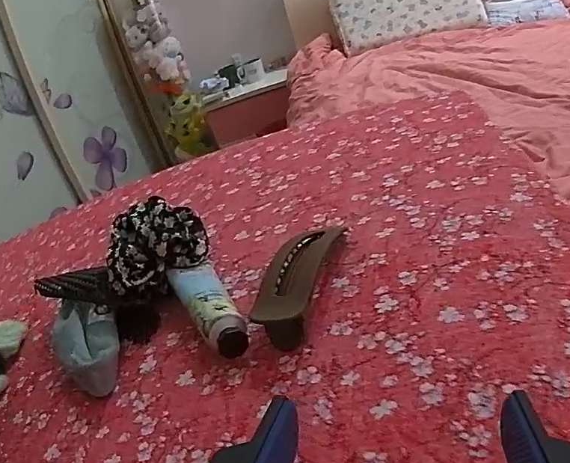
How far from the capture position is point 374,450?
0.163m

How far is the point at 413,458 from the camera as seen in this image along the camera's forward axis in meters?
0.154

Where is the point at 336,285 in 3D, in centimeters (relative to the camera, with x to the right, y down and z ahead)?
(2.9, 3.0, 25.6)

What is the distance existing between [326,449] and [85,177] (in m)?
1.790

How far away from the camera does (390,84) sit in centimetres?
136.4

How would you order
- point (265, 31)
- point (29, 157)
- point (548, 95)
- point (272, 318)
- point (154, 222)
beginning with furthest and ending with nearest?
1. point (265, 31)
2. point (29, 157)
3. point (548, 95)
4. point (154, 222)
5. point (272, 318)

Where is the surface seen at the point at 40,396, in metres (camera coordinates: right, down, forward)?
(-0.176, 0.103, 0.272)

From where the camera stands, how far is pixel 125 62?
7.091 ft

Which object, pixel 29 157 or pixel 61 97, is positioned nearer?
pixel 29 157

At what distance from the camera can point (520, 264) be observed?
21.9 cm

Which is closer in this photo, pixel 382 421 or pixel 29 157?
pixel 382 421

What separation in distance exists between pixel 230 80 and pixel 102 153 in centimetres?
67.3

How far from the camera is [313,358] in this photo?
0.710 ft

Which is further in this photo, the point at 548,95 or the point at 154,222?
the point at 548,95

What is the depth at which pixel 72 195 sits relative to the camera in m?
1.663

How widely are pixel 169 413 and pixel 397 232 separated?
0.170 m

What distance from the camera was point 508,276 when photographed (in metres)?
0.215

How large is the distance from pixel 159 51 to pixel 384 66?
1100 millimetres

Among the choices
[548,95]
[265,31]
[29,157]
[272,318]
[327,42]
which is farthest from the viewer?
[265,31]

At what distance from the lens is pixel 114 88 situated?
2.087m

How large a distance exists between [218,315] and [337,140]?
0.252m

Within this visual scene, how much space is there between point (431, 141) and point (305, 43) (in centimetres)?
187.9

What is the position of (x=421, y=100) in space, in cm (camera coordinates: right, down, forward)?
(13.9, -14.3, 46.5)
